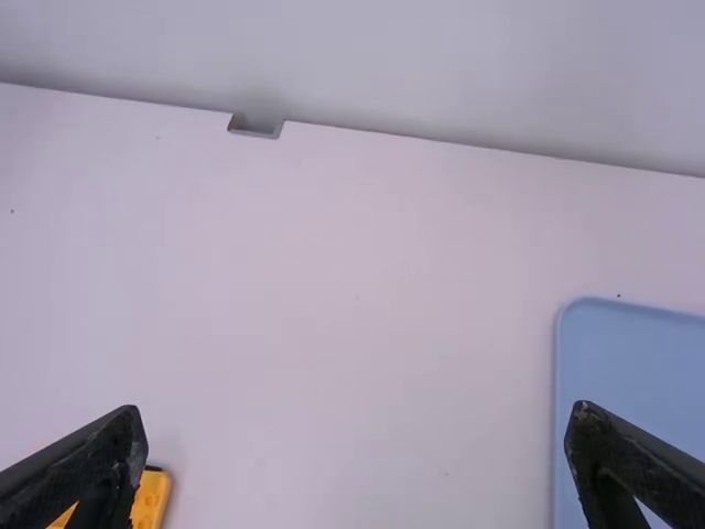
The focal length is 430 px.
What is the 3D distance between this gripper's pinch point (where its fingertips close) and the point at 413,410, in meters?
0.292

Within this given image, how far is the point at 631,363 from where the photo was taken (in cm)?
37.9

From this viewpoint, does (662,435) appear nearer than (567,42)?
Yes

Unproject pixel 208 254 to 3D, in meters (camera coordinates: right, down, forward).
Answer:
(-0.148, -0.016, 0.440)

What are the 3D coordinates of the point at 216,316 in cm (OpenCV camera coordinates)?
(-13.0, 4.5, 40.9)

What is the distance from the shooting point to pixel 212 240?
44.7 cm

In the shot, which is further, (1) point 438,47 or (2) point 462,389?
(1) point 438,47

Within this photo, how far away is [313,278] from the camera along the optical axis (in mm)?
426

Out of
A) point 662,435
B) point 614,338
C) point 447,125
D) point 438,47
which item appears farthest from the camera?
point 447,125

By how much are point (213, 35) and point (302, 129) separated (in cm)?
13.5

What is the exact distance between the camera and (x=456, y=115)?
490mm

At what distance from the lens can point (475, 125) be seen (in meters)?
0.497

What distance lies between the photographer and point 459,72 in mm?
442

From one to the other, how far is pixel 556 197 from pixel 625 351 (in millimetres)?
172

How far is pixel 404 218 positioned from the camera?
455mm

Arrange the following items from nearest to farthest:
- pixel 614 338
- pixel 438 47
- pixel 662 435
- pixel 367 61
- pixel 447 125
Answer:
pixel 662 435 < pixel 614 338 < pixel 438 47 < pixel 367 61 < pixel 447 125

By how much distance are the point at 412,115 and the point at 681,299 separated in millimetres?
335

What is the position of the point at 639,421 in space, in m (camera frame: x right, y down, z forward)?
(0.239, 0.127, 0.358)

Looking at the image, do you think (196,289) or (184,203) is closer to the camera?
(196,289)

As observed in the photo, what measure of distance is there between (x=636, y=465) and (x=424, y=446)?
0.307 metres

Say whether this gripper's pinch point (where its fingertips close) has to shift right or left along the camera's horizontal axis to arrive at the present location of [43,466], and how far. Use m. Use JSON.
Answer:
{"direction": "left", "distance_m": 0.049}

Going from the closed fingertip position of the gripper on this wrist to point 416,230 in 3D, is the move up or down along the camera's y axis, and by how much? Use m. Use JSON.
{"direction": "up", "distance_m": 0.075}

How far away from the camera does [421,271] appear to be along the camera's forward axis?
0.428 metres

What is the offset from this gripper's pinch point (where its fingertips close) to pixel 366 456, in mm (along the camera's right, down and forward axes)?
(9, 119, 258)

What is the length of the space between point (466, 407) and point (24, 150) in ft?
1.864

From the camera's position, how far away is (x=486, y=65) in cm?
42.9

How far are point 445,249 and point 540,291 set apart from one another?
0.325ft
